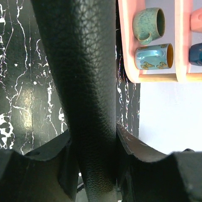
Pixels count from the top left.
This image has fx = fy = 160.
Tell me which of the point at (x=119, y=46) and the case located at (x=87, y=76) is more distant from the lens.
The point at (x=119, y=46)
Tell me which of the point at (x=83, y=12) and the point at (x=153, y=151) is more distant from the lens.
The point at (x=153, y=151)
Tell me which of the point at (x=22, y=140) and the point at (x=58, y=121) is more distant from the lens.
The point at (x=58, y=121)
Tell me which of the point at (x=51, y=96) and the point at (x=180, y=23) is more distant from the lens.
The point at (x=180, y=23)
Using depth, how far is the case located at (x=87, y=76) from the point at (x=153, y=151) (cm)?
4.7 cm
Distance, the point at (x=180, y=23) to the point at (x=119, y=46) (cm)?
19.6 cm
